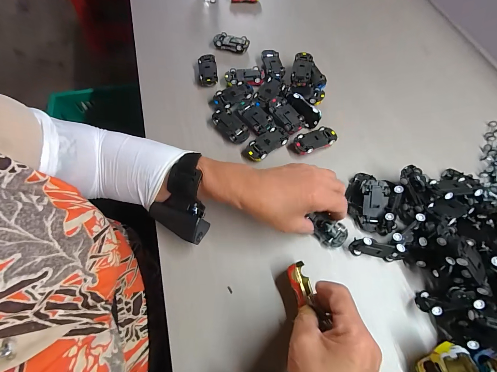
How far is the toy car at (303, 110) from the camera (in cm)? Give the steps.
Opposite edges: (290, 93), (315, 127)
Real span ≈ 6.4 cm
Apparent span = √((315 - 290)² + (127 - 93)²) = 42 px
Focal length ≈ 260 px
Distance from the camera = focal length × real span / apparent span = 260 × 6.4 / 42 = 39.6 cm
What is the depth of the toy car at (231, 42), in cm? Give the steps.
Opposite edges: (212, 39), (248, 46)
Real span ≈ 6.5 cm
Apparent span = √((248 - 212)² + (46 - 39)²) = 37 px
Distance from the camera = focal length × real span / apparent span = 260 × 6.5 / 37 = 45.7 cm
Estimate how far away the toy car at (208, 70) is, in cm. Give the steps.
Opposite edges: (205, 54), (208, 87)
Real span ≈ 5.5 cm
Apparent span = √((208 - 205)² + (87 - 54)²) = 33 px
Distance from the camera = focal length × real span / apparent span = 260 × 5.5 / 33 = 43.3 cm
